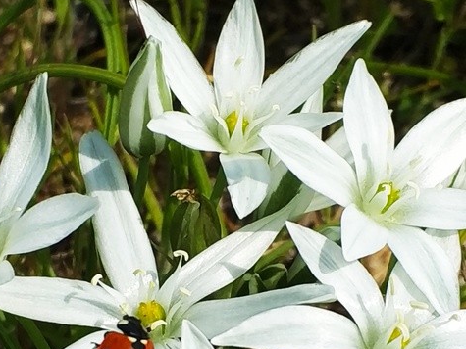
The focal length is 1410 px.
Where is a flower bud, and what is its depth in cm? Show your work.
Position in the image: (143, 102)
Endpoints: (137, 156), (151, 37)
Size in pixels = √((151 − 137)² + (156 − 37)²) = 120 px
Real size ≈ 1.2 cm
Distance from the camera = focal length × real size / size in pixels = 1410 × 1.2 / 120 = 14.1 cm
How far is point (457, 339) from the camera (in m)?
0.14
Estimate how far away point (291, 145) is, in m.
0.14
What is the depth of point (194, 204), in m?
0.14
